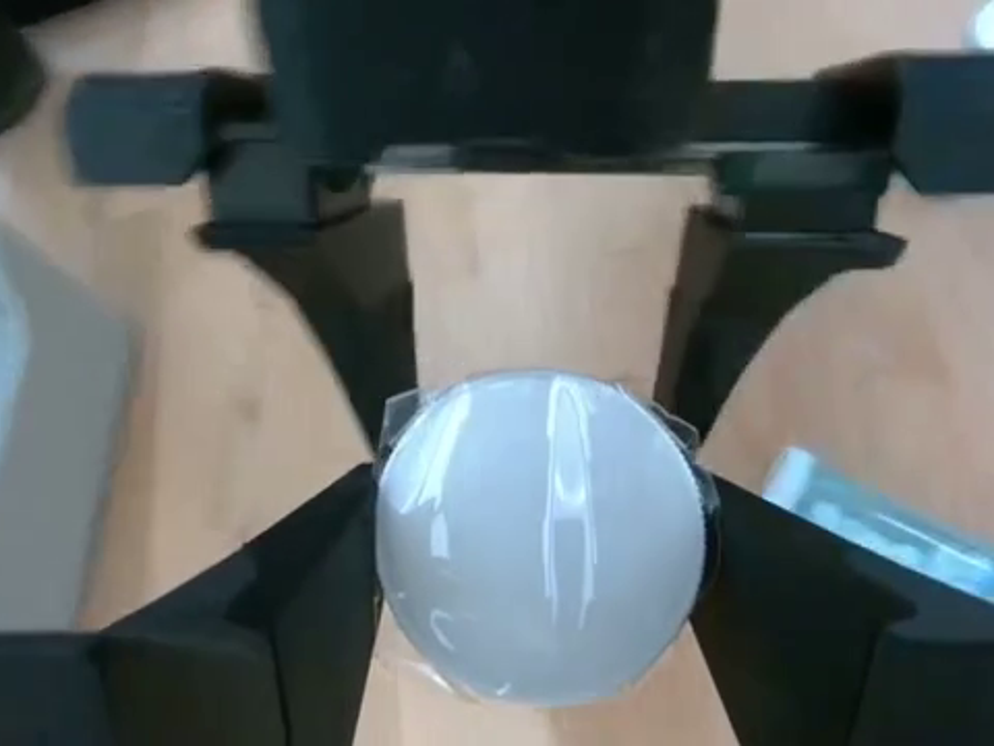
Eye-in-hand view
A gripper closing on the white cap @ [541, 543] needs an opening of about 4.5 centimetres.
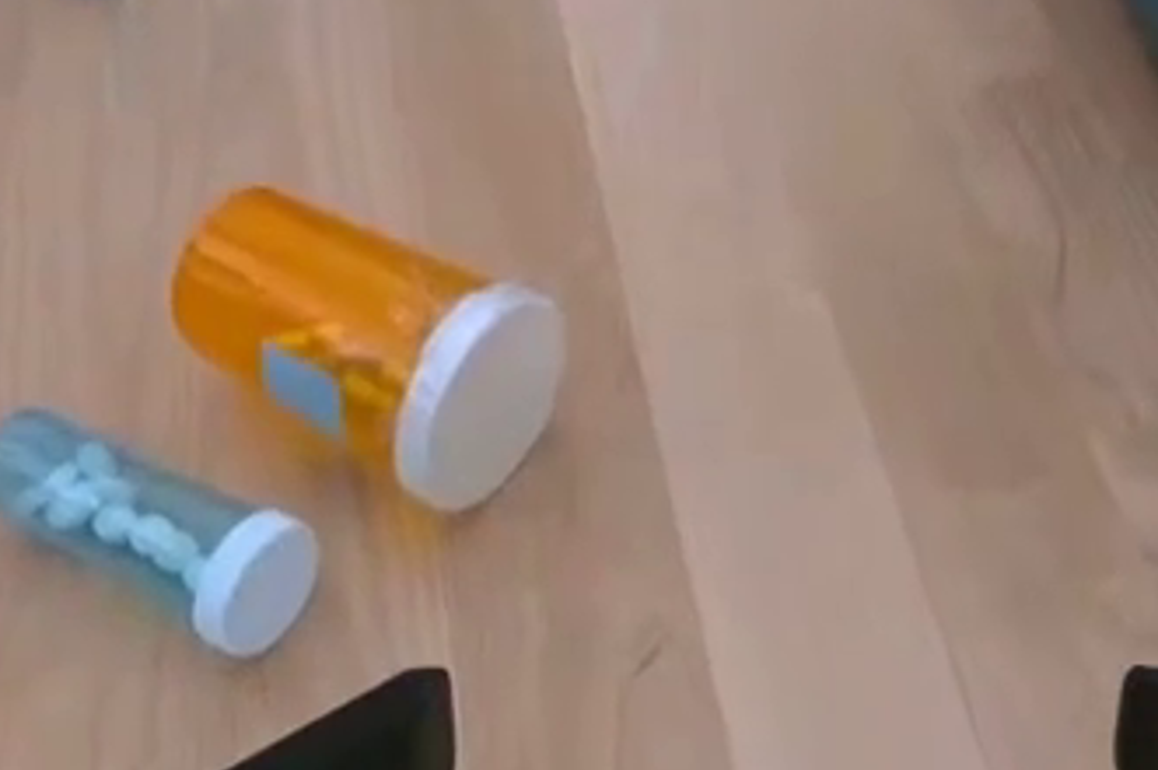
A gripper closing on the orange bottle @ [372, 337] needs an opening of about 4.1 centimetres.
